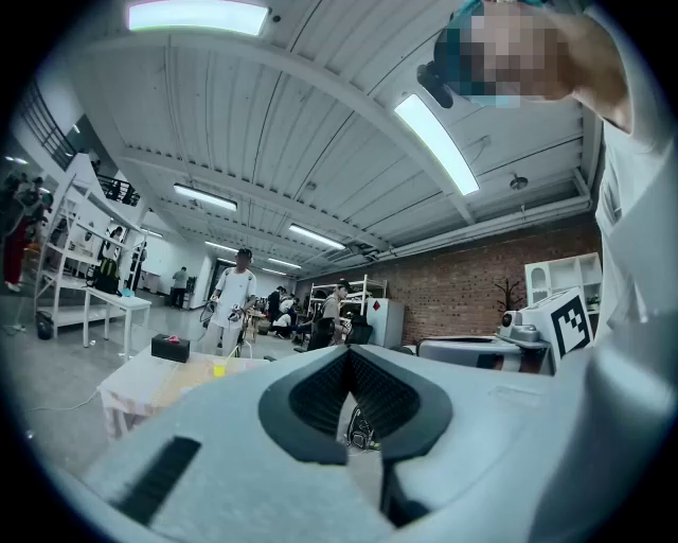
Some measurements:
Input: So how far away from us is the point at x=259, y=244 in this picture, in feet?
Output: About 16.4 feet.
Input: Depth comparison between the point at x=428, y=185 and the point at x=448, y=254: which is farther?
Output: The point at x=448, y=254.
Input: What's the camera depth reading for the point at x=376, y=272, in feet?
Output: About 13.3 feet.
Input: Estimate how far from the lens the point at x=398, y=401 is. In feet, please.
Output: About 0.2 feet.
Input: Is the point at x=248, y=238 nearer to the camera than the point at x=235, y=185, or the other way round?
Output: The point at x=235, y=185.
